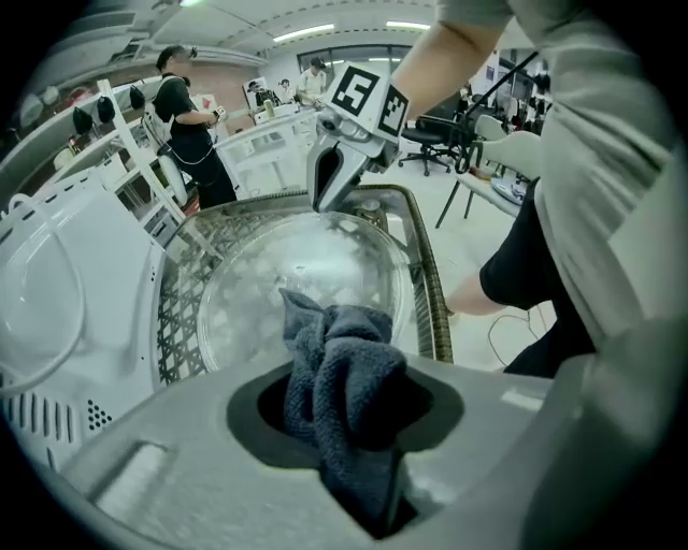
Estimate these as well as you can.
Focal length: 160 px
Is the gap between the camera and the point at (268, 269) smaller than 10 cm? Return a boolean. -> false
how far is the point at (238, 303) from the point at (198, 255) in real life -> 20.1 cm
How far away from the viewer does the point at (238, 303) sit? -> 18.9 cm
